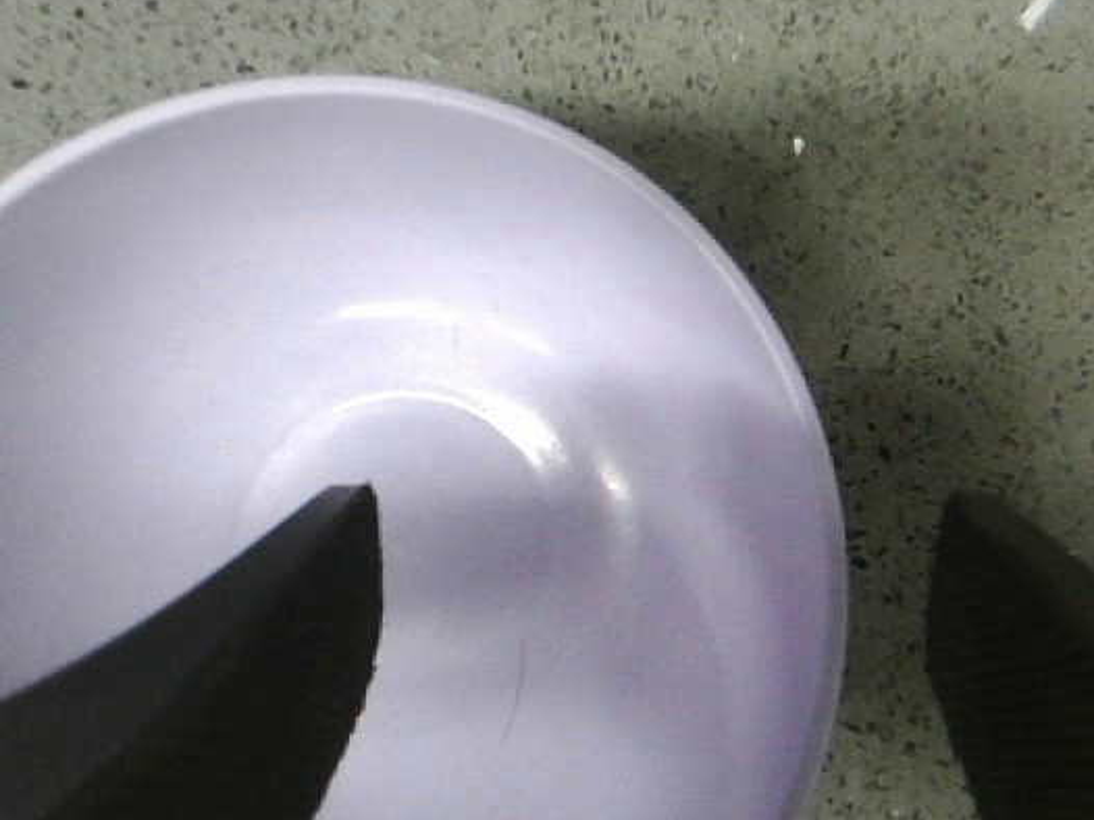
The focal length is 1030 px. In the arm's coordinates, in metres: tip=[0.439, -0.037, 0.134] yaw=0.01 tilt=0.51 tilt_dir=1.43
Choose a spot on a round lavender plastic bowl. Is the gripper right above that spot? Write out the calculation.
Round lavender plastic bowl: at (313, 317)
Going straight down, the gripper lands at: (635, 527)
Error right in the image ~ -0.057 m
Error up in the image ~ 0.036 m
Image right, in the arm's axes = (cos(yaw), sin(yaw)) = (cos(0.01), sin(0.01)) = (1.000, 0.010)
Image up, in the arm's axes = (-sin(yaw), cos(yaw)) = (-0.010, 1.000)
Move = error right * image right + error up * image up = -0.057 * (1.000, 0.010) + 0.036 * (-0.010, 1.000) = (-0.057, 0.035) m
New position = tip + move = (0.439, -0.037) + (-0.057, 0.035) = (0.382, -0.002) m
Distance to move = sqrt((-0.057)**2 + 0.035**2) = 0.067 m
Lined up (within 0.02 m)? 0.067 >= 0.02, so no
